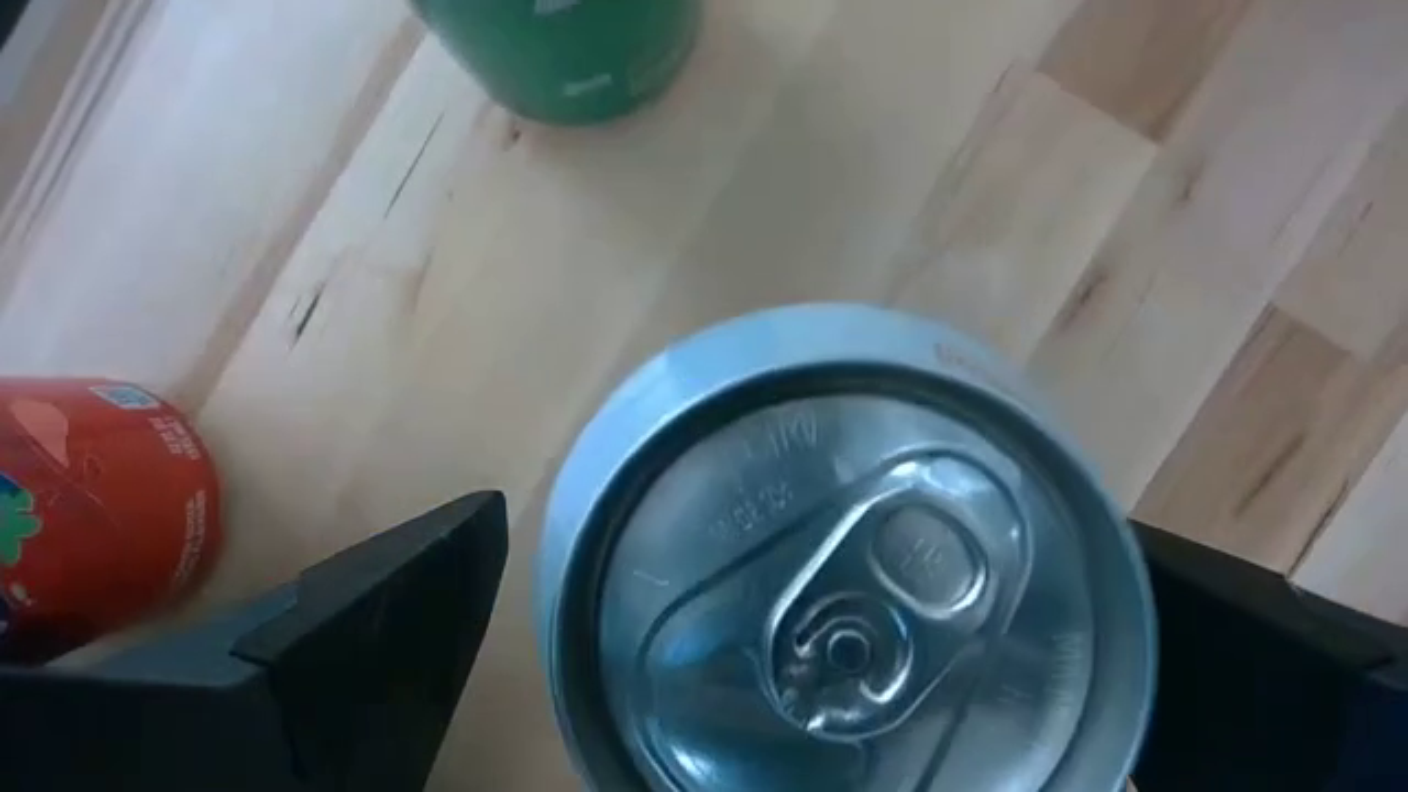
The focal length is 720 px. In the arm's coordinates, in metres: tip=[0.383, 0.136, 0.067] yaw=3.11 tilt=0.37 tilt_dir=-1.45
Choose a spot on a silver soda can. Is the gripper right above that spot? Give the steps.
Silver soda can: at (848, 606)
Where the gripper would land: (774, 526)
Offset right in the image ~ 0.005 m
Offset up in the image ~ -0.001 m
Image right, in the arm's axes = (cos(yaw), sin(yaw)) = (cos(3.11), sin(3.11)) = (-1.000, 0.032)
Image up, in the arm's axes = (-sin(yaw), cos(yaw)) = (-0.032, -1.000)
Move = offset right * image right + offset up * image up = 0.005 * (-1.000, 0.032) + (-0.001) * (-0.032, -1.000) = (-0.005, 0.001) m
Target = tip + move = (0.383, 0.136) + (-0.005, 0.001) = (0.378, 0.137) m
Length of the move = sqrt((-0.005)**2 + 0.001**2) = 0.005 m
Lined up (within 0.02 m)? 0.005 < 0.02, so yes
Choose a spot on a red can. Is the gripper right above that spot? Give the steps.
Red can: at (111, 493)
Where the gripper would land: (774, 526)
Offset right in the image ~ -0.143 m
Offset up in the image ~ -0.001 m
Image right, in the arm's axes = (cos(yaw), sin(yaw)) = (cos(3.11), sin(3.11)) = (-1.000, 0.032)
Image up, in the arm's axes = (-sin(yaw), cos(yaw)) = (-0.032, -1.000)
Move = offset right * image right + offset up * image up = -0.143 * (-1.000, 0.032) + (-0.001) * (-0.032, -1.000) = (0.143, -0.004) m
Target = tip + move = (0.383, 0.136) + (0.143, -0.004) = (0.526, 0.132) m
Length of the move = sqrt(0.143**2 + (-0.004)**2) = 0.143 m
Lined up (within 0.02 m)? 0.143 >= 0.02, so no
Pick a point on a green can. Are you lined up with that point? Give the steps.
Green can: at (575, 58)
Where the gripper would land: (774, 526)
Offset right in the image ~ -0.039 m
Offset up in the image ~ 0.088 m
Image right, in the arm's axes = (cos(yaw), sin(yaw)) = (cos(3.11), sin(3.11)) = (-1.000, 0.032)
Image up, in the arm's axes = (-sin(yaw), cos(yaw)) = (-0.032, -1.000)
Move = offset right * image right + offset up * image up = -0.039 * (-1.000, 0.032) + 0.088 * (-0.032, -1.000) = (0.036, -0.089) m
Target = tip + move = (0.383, 0.136) + (0.036, -0.089) = (0.419, 0.047) m
Length of the move = sqrt(0.036**2 + (-0.089)**2) = 0.096 m
Lined up (within 0.02 m)? 0.096 >= 0.02, so no
